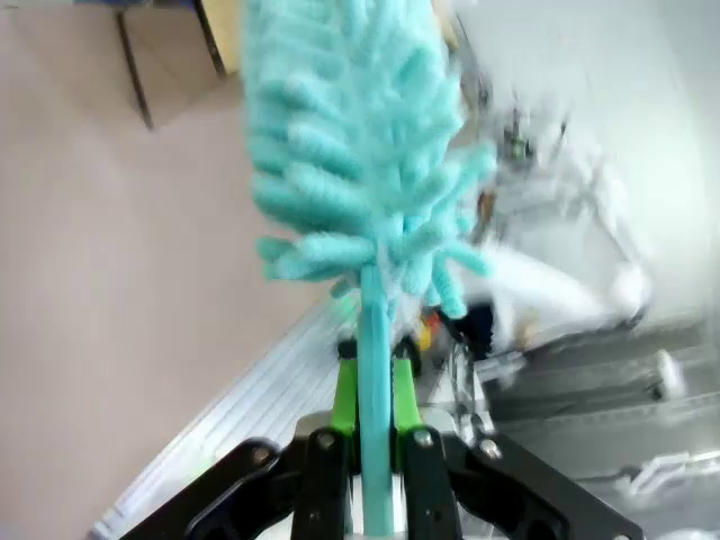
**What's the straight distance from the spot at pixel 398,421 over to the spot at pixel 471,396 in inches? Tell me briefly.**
Straight line: 54.1 inches.

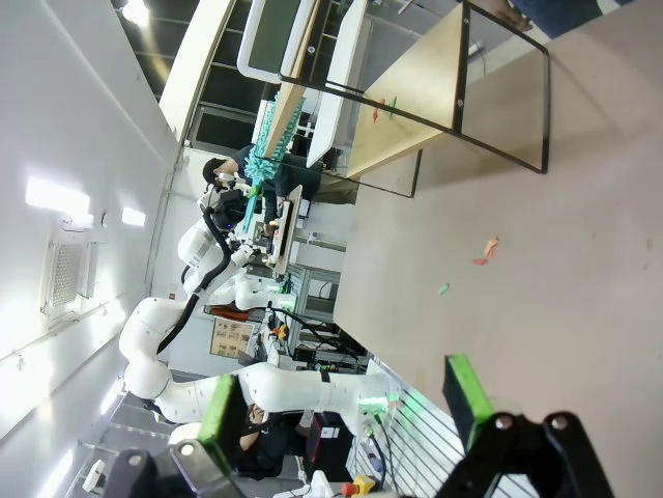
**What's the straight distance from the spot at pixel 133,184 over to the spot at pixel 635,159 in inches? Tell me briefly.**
Straight line: 172.3 inches.

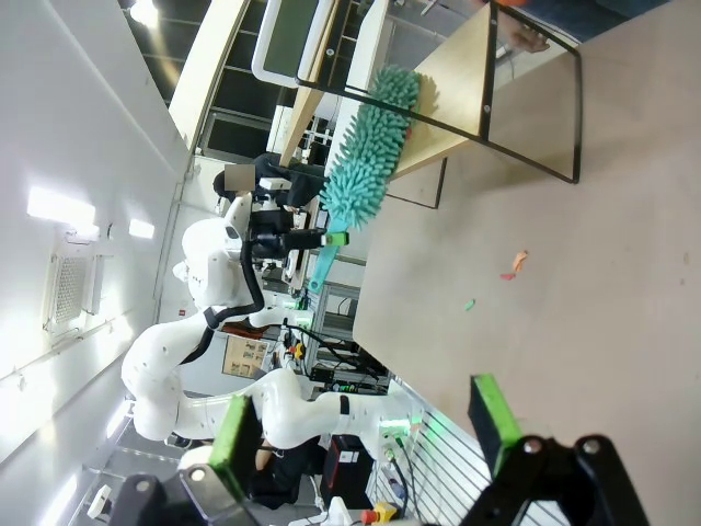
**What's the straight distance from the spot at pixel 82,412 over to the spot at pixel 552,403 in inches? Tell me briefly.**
Straight line: 152.3 inches.

